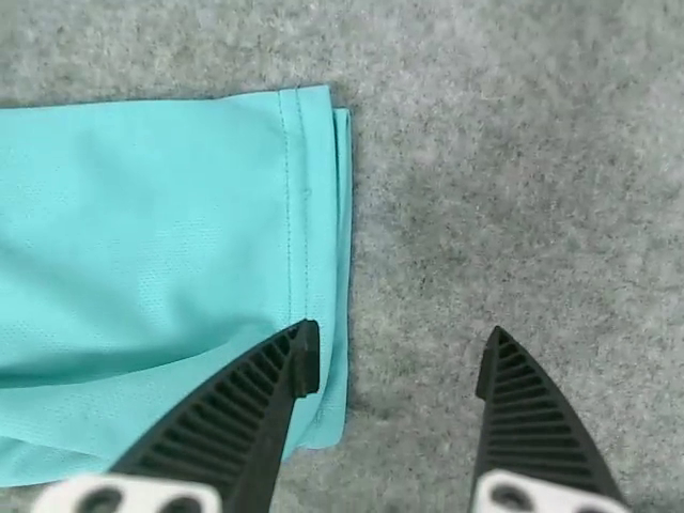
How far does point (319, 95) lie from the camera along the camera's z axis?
0.180 m

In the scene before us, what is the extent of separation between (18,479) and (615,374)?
0.765 ft

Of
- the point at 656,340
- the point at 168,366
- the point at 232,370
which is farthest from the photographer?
the point at 656,340

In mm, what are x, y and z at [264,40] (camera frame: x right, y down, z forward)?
(-32, -80, 177)

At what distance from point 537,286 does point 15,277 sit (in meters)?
0.197

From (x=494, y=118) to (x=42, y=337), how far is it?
0.187 metres

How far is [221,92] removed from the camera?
0.581ft

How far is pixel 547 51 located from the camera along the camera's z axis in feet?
0.624

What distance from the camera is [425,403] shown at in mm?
197

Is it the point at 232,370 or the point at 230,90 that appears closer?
the point at 232,370

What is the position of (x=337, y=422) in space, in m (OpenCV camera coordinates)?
(-0.006, 0.065, 0.188)

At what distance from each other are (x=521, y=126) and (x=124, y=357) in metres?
0.176

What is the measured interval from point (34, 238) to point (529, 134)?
190mm

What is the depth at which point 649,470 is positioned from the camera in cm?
21.4

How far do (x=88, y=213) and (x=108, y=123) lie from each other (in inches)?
1.30

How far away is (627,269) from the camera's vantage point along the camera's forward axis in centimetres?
20.3

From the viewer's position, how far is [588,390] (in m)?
0.206

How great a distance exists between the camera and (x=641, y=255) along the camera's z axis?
0.666 feet

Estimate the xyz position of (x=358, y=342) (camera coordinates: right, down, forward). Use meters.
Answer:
(0.003, 0.034, 0.192)

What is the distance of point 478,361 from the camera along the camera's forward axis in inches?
7.79

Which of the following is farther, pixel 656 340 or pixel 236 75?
pixel 656 340

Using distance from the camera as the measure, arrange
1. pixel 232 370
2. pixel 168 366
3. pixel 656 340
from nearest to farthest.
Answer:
pixel 232 370 → pixel 168 366 → pixel 656 340

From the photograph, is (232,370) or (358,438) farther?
(358,438)
